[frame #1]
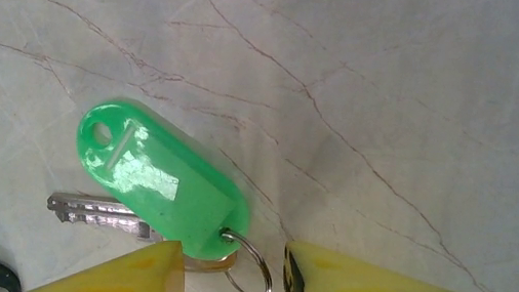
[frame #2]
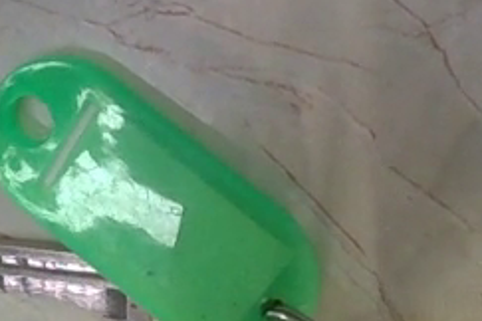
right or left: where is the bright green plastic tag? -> left
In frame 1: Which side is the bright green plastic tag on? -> left
